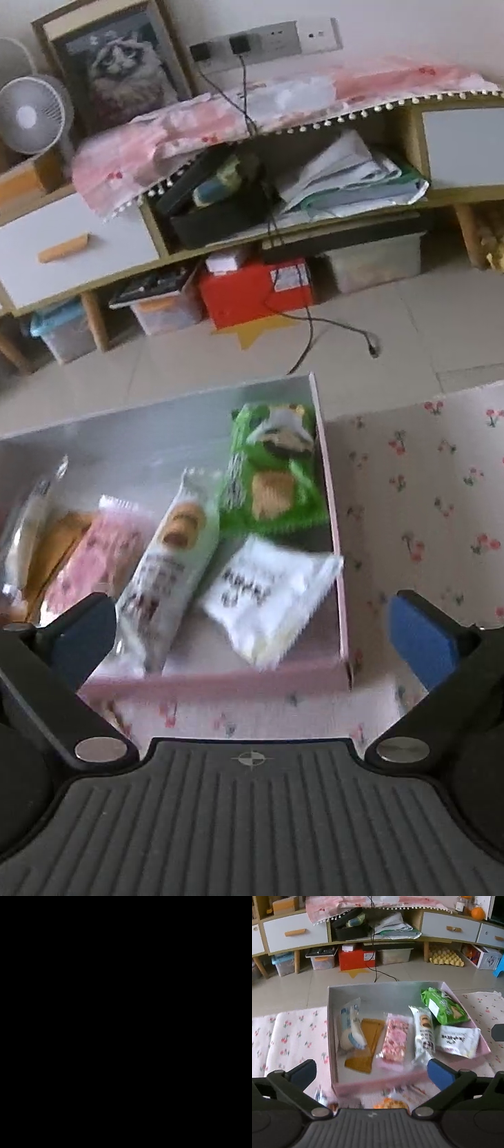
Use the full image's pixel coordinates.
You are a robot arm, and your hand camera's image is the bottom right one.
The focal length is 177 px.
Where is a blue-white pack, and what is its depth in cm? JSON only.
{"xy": [351, 1028], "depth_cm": 24.3}
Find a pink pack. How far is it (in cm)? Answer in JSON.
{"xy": [396, 1040], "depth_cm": 23.1}
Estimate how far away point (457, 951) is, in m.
1.140
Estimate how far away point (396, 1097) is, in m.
0.193
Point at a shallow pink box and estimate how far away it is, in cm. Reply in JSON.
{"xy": [482, 1046], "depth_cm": 22.1}
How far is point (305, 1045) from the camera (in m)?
0.249
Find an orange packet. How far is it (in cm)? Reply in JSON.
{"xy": [369, 1046], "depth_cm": 23.8}
